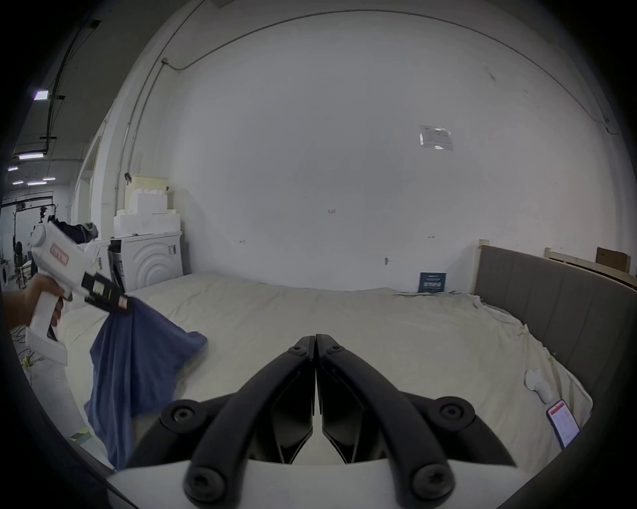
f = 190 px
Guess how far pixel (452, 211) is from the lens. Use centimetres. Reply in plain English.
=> 93.5cm or so.
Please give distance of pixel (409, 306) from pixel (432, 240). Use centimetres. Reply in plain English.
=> I'd say 45.3cm.
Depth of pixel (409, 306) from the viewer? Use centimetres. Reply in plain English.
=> About 81.0cm.
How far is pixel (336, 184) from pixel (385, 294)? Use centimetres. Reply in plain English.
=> 70.2cm
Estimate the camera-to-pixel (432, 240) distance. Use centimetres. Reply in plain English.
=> I'd say 99.3cm.
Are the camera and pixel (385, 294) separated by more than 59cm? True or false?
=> True
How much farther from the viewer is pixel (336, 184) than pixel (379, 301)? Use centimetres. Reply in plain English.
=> Depth difference is 18.7cm.
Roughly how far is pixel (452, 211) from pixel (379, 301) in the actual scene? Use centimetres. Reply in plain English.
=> Somewhere around 70.5cm.
